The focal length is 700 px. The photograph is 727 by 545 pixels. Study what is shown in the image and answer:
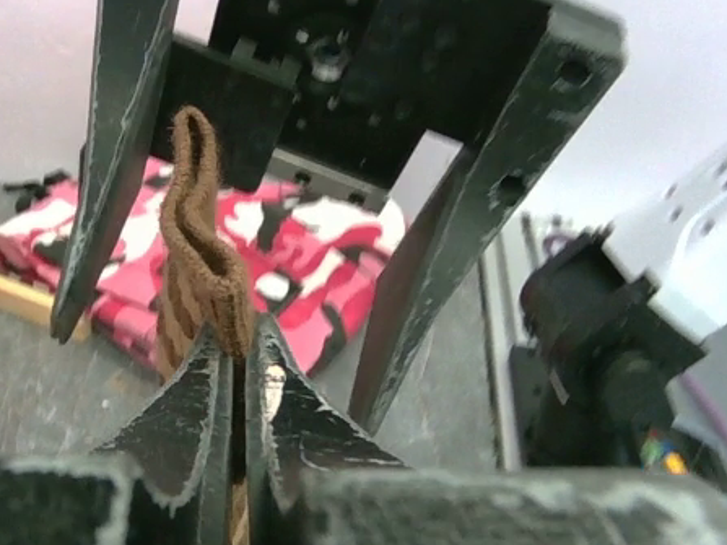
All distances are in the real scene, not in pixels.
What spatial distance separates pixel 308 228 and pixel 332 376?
151mm

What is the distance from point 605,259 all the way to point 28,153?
60.8cm

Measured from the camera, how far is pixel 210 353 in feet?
0.38

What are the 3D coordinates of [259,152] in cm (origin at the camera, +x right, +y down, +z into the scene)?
(-3.3, -3.8, 22.0)

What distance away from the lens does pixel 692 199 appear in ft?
1.26

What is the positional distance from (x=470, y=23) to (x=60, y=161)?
658 mm

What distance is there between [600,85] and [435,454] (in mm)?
340

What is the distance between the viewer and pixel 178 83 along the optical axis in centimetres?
20.7

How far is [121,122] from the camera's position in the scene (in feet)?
0.57

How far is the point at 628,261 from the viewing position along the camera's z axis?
1.285ft

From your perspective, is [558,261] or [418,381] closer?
[558,261]

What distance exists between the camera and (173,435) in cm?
8.3

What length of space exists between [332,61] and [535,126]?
64 mm

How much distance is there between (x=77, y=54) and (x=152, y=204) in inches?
7.77

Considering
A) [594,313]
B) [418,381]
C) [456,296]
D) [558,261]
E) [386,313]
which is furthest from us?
[456,296]

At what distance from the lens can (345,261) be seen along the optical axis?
23.05 inches

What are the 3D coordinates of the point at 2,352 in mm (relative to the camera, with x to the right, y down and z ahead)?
(-275, 62, 503)

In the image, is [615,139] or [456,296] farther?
[615,139]

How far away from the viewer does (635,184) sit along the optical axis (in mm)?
716

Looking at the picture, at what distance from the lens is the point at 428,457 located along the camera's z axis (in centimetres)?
47.3

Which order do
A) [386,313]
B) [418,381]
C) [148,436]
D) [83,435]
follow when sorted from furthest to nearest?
[418,381] → [83,435] → [386,313] → [148,436]

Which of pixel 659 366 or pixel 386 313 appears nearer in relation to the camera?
pixel 386 313

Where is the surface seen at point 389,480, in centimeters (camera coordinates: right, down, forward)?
(0.1, 1.0, 3.4)
